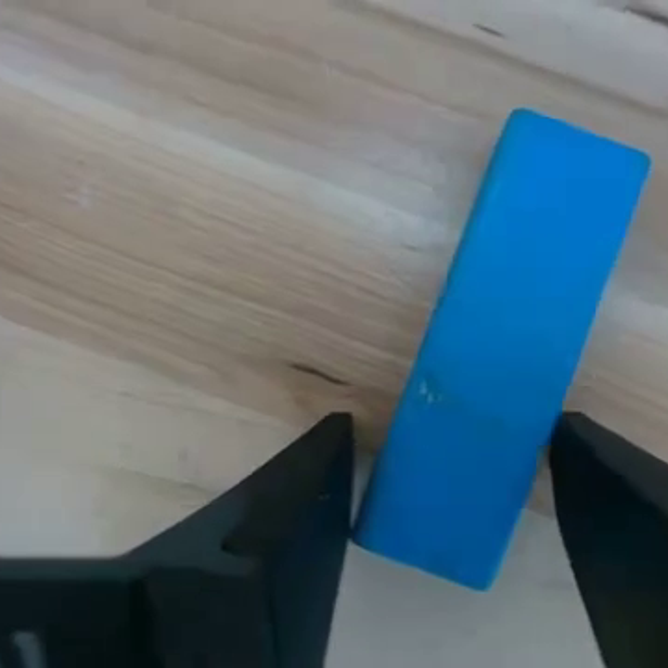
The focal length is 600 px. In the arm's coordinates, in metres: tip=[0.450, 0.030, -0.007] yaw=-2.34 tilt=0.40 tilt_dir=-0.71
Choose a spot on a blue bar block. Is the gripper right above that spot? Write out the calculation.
Blue bar block: pixel (501, 347)
Going straight down, the gripper lands at: (455, 442)
Gap right in the image ≈ 0.006 m
Gap up in the image ≈ 0.017 m
Image right, in the arm's axes = (cos(yaw), sin(yaw)) = (cos(-2.34), sin(-2.34)) = (-0.696, -0.718)
Image up, in the arm's axes = (-sin(yaw), cos(yaw)) = (0.718, -0.696)
Move = gap right × image right + gap up × image up = 0.006 × (-0.696, -0.718) + 0.017 × (0.718, -0.696) = (0.008, -0.016) m
New position = tip + move = (0.450, 0.030) + (0.008, -0.016) = (0.458, 0.014) m
Length of the move = √(0.008² + (-0.016)²) = 0.018 m
Lined up (within 0.02 m)? 0.018 < 0.02, so yes
